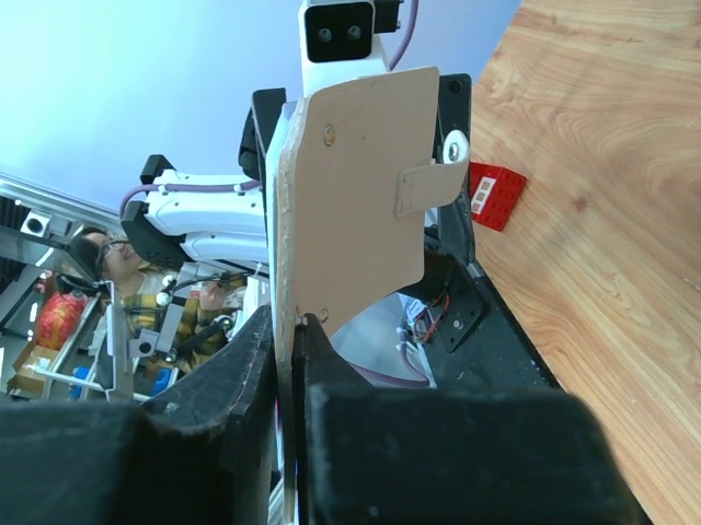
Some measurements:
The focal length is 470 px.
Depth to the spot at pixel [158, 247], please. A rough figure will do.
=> 54 cm.
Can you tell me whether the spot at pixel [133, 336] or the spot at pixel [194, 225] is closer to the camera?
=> The spot at pixel [194, 225].
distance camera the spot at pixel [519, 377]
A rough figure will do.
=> 43 cm.
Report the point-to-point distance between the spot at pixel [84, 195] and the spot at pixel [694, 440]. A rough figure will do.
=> 87 cm.
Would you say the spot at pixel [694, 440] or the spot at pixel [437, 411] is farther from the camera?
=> The spot at pixel [694, 440].
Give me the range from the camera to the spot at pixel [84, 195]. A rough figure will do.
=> 80 cm.
